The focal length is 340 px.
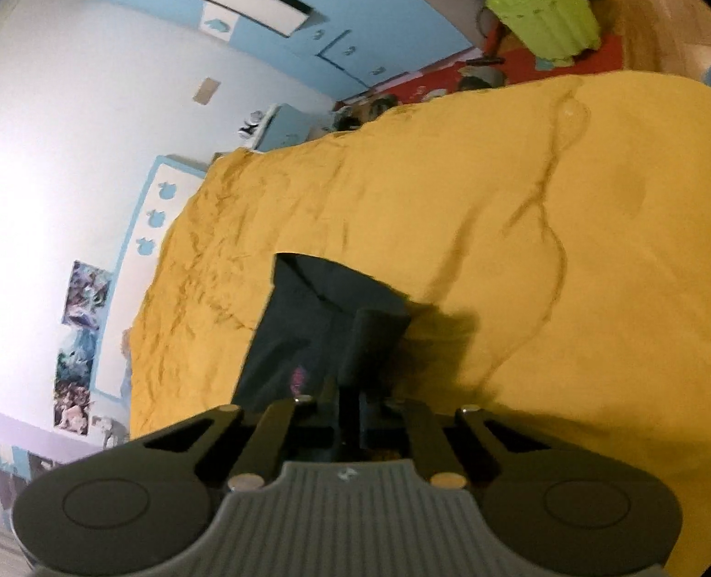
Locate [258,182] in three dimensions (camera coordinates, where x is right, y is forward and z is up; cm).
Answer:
(-25.0, 84.4, 27.9)

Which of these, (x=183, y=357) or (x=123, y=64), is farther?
(x=123, y=64)

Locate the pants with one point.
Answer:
[298, 333]

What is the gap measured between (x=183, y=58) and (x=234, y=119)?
497 mm

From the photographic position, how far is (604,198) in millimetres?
124

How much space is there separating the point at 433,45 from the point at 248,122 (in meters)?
0.967

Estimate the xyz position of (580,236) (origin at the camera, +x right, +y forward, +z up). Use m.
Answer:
(0.100, 0.129, 0.024)

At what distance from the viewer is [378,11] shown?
0.954 metres

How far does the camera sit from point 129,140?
1441mm

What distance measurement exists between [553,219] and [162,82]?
2030 mm

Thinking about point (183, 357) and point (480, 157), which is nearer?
point (480, 157)

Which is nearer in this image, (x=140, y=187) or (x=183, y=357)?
(x=183, y=357)

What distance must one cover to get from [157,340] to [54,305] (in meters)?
0.934

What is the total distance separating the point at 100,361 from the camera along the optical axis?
1.649m

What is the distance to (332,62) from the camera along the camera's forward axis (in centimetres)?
147.2

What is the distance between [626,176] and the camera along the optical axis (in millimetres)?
118

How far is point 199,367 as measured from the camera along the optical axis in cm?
72.5

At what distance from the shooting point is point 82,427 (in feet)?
5.467
